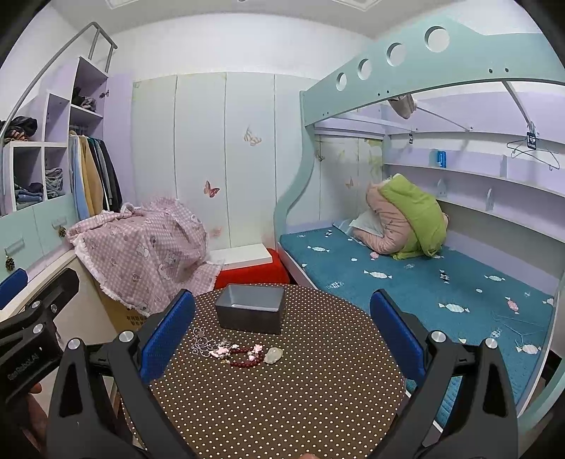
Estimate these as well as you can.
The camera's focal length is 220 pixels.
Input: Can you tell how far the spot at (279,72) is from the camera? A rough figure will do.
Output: 1.5 m.
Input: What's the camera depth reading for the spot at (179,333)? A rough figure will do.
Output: 0.1 m.
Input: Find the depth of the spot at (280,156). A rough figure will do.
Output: 1.7 m.
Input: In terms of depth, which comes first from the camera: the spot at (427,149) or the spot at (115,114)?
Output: The spot at (115,114).
